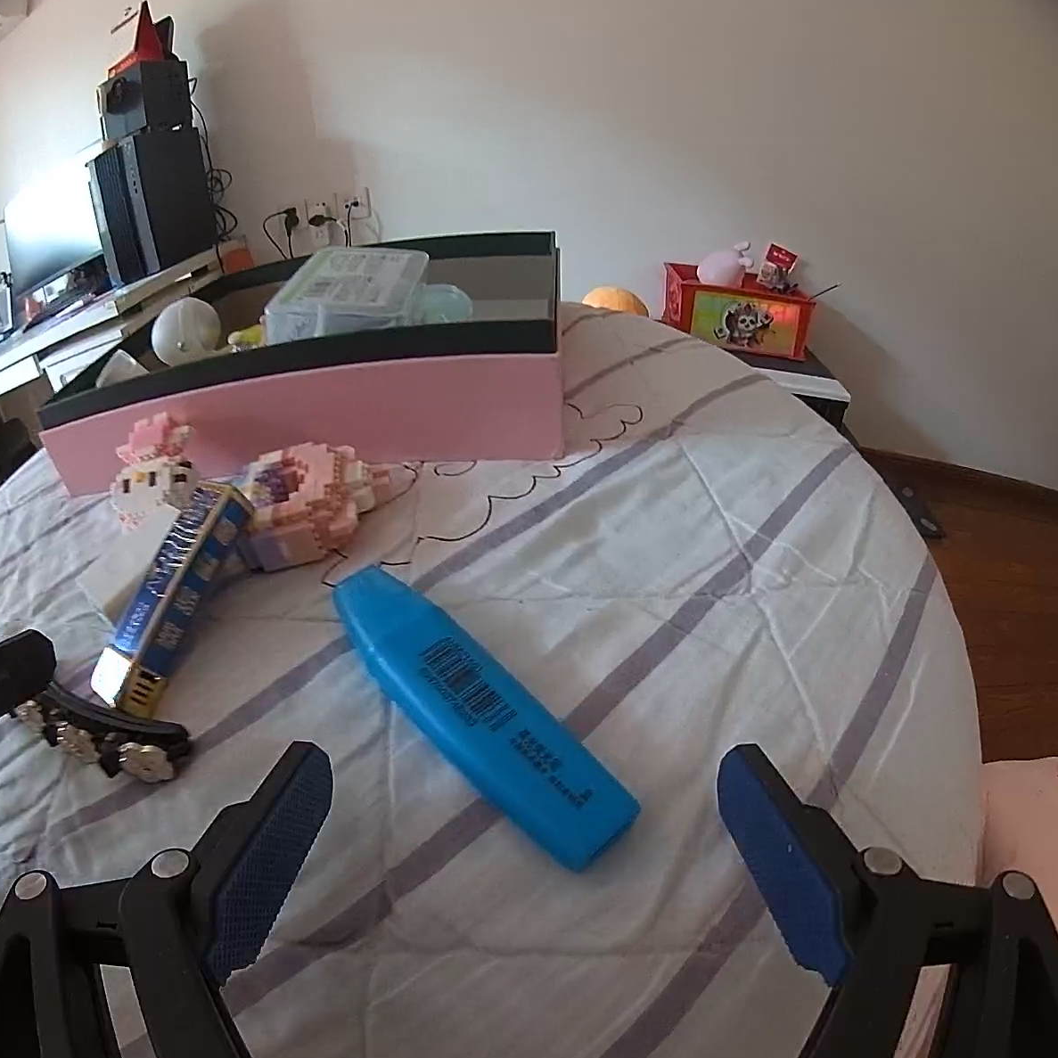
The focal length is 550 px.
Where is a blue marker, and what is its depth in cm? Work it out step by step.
Position in the image: (464, 701)
Endpoints: (439, 750), (512, 677)
Span in pixels = √((512 - 439)² + (750 - 677)²) = 103 px
Physical span ≈ 2.4 cm
Depth = focal length × physical span / span in pixels = 550 × 2.4 / 103 = 12.8 cm
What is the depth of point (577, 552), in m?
0.175
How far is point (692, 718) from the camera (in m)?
0.131
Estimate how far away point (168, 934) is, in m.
0.052
